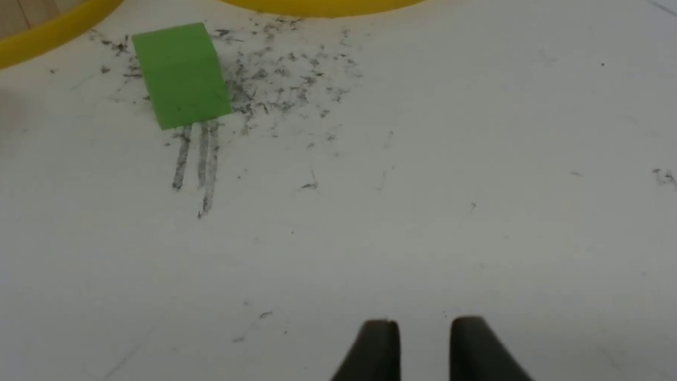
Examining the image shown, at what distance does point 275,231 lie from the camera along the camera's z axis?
29.6cm

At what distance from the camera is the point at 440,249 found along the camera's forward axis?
28.4 cm

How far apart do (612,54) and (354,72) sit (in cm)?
14.8

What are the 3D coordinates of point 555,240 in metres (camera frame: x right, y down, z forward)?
(0.092, 0.021, 0.284)

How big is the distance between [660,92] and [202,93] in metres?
0.238

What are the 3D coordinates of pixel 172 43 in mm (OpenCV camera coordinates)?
(-80, -71, 337)

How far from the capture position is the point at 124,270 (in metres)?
0.285

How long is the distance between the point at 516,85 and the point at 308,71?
11.4 centimetres

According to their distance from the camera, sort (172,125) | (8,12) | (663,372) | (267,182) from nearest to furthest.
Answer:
(663,372), (267,182), (172,125), (8,12)

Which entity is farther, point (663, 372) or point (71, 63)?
point (71, 63)

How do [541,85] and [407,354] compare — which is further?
[541,85]

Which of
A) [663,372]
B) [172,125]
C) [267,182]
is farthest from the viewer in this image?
[172,125]

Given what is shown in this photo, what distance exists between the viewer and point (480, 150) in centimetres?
32.7

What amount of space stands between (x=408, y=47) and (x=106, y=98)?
0.546ft

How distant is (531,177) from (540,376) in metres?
0.104

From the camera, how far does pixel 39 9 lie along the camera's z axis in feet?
1.274

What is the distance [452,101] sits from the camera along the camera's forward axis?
1.165ft

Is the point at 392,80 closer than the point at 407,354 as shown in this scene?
No

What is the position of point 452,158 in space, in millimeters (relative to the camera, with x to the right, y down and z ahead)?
(55, -16, 324)

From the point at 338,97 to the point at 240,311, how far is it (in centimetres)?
14.0

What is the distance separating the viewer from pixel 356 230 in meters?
0.294

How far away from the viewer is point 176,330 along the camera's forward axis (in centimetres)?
26.3

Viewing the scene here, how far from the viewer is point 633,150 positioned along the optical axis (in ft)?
1.053
